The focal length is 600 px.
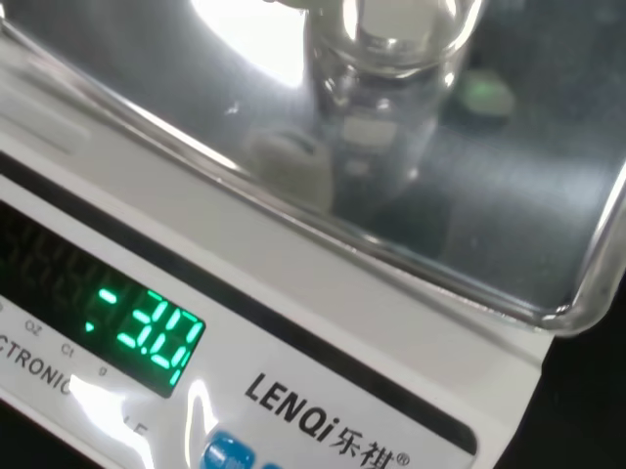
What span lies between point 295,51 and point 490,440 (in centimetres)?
11.6

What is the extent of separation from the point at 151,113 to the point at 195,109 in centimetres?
1.1

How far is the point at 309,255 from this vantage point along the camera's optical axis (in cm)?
16.4

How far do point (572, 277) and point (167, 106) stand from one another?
0.366 feet

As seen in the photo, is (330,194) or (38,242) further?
(38,242)

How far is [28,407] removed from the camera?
0.178 meters

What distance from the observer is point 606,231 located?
149 mm

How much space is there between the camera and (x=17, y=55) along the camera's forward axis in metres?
0.185

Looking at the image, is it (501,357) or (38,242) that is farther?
(38,242)

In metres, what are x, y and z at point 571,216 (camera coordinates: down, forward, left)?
(-0.005, 0.152, -0.065)

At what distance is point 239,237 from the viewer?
16.6 cm

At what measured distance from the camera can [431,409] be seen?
0.503 feet

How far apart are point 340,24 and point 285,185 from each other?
0.174 ft

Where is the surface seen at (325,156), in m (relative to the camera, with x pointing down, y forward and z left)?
(-0.021, 0.159, -0.003)

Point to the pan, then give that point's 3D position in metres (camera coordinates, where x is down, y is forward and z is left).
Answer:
(528, 196), at (-0.010, 0.155, -0.055)

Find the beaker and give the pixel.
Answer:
[390,68]

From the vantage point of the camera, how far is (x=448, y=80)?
0.168 m

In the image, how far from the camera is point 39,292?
0.578 feet
